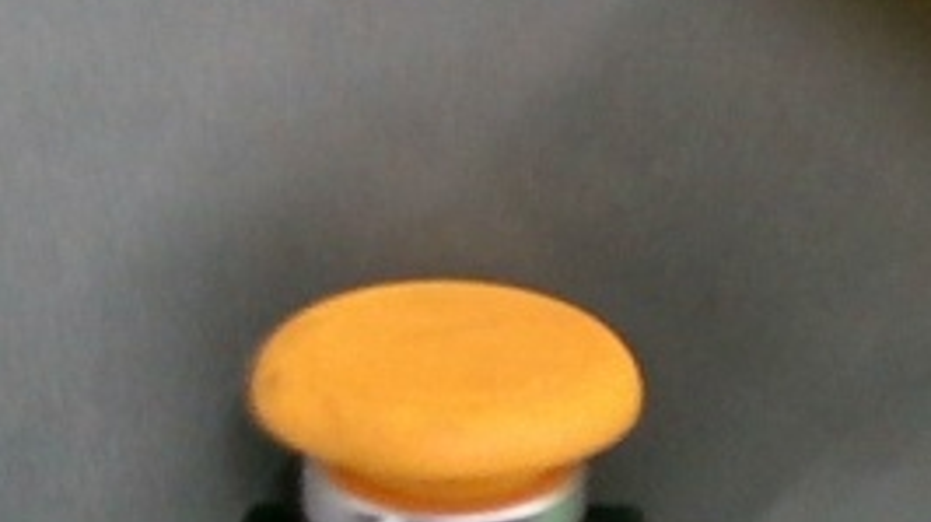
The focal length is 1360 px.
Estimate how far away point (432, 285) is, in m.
0.143
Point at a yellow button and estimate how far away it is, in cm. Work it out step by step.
Position in the image: (439, 397)
Edges: (253, 395), (638, 395)
Apparent span = 638 - 253 = 385 px
True span: about 3.7 cm
Depth = focal length * true span / apparent span = 1360 * 3.7 / 385 = 13.1 cm
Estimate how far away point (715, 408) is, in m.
0.156
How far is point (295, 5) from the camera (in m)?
0.140
